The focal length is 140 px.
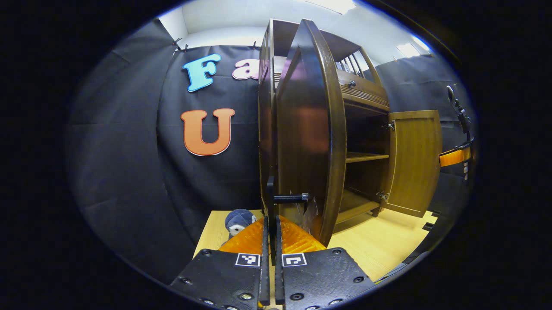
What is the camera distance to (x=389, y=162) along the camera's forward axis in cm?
45.3

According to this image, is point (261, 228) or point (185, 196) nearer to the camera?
point (261, 228)

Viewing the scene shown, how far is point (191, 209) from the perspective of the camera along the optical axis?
69.2 cm

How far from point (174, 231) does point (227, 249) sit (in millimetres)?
843

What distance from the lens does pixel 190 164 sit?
0.67 meters

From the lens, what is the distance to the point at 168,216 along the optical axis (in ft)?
1.76

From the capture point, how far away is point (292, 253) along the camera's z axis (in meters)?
0.07

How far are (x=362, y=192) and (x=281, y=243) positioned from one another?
73.6 cm

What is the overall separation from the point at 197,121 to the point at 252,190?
55.2cm

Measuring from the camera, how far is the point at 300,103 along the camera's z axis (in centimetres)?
15.9

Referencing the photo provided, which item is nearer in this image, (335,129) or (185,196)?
(335,129)

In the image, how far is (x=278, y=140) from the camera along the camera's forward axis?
0.32 meters

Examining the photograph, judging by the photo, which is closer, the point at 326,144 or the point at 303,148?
the point at 326,144

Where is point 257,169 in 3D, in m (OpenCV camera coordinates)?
(-0.099, 0.078, 0.779)

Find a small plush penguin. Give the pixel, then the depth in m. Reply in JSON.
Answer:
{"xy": [238, 220], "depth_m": 0.318}

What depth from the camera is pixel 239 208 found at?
0.78 metres

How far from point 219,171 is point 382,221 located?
0.91 meters

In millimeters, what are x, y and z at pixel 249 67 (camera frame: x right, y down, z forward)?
(-167, -666, 711)
